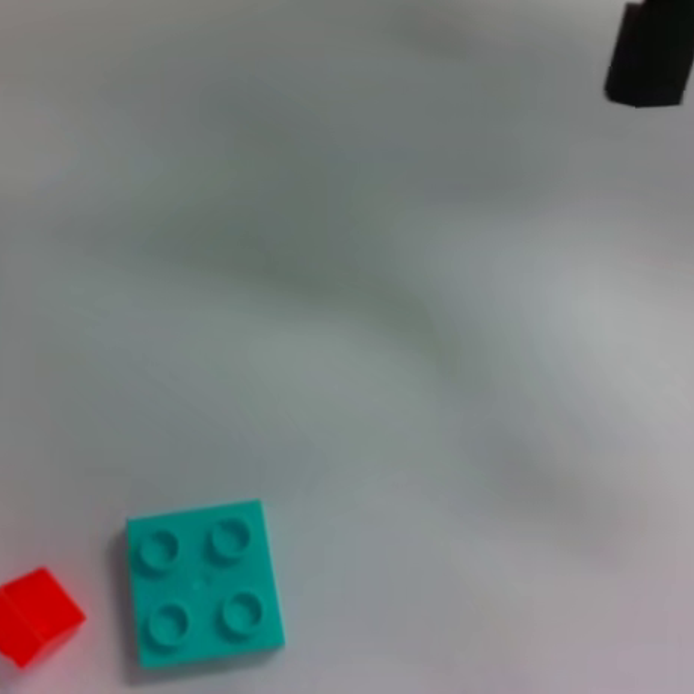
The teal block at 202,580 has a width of 1.2 in.
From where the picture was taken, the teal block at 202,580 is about 7.8 in away.
